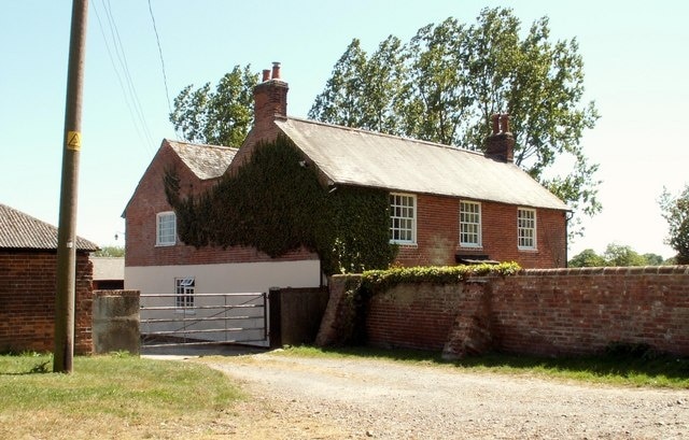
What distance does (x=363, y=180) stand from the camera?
900 inches

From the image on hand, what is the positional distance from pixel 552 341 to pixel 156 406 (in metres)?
9.03

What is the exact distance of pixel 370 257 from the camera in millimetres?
22938

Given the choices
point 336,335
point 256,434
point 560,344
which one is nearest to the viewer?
point 256,434

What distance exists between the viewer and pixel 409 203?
24.5 meters

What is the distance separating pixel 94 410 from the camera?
9.23 meters

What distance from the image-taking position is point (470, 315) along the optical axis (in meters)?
16.6

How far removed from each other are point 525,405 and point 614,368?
157 inches

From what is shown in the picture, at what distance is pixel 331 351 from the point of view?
19.1m

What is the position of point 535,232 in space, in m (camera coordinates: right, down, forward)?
(7.74, 0.52, 29.73)

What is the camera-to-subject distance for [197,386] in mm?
11500

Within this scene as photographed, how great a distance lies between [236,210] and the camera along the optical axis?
2536 centimetres

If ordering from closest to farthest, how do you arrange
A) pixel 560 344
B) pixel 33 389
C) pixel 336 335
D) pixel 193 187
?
pixel 33 389 < pixel 560 344 < pixel 336 335 < pixel 193 187

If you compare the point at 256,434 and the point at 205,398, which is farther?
the point at 205,398

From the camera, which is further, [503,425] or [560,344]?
[560,344]

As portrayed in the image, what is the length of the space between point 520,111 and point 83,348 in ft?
120

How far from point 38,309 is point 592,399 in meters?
11.1

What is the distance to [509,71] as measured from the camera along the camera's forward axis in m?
47.2

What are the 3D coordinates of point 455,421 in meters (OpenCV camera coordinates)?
(1.40, 2.54, 9.24)

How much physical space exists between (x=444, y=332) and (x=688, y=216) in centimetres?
3870

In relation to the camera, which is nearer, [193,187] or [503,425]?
[503,425]

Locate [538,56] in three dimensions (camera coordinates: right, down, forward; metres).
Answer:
(12.39, -10.43, 46.78)

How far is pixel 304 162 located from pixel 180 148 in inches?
313
